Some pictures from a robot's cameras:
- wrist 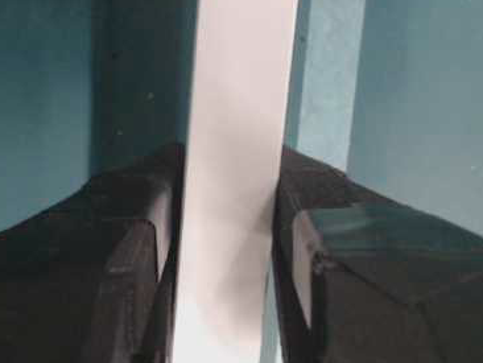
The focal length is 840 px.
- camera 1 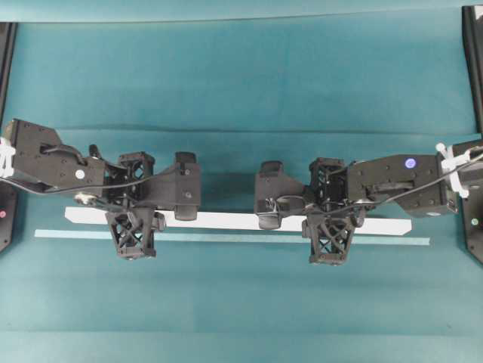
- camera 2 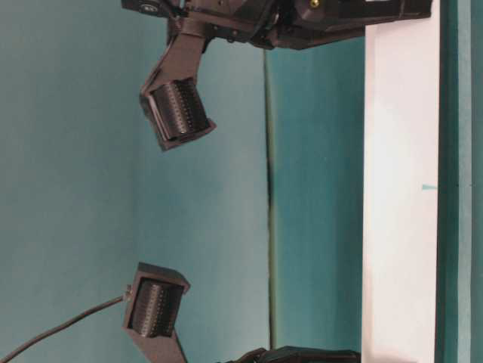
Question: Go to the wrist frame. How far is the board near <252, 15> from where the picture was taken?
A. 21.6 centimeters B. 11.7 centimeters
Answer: B.

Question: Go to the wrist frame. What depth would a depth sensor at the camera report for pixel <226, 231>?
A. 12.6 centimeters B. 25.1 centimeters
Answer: A.

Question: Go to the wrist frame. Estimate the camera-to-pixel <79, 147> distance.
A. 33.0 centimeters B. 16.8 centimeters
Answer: B.

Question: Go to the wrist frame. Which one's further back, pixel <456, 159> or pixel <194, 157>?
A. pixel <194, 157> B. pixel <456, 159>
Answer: B.

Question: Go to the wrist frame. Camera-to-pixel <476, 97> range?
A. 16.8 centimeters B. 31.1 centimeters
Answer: A.

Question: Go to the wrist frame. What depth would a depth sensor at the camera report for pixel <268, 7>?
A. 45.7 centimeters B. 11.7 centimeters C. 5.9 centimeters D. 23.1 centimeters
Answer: B.

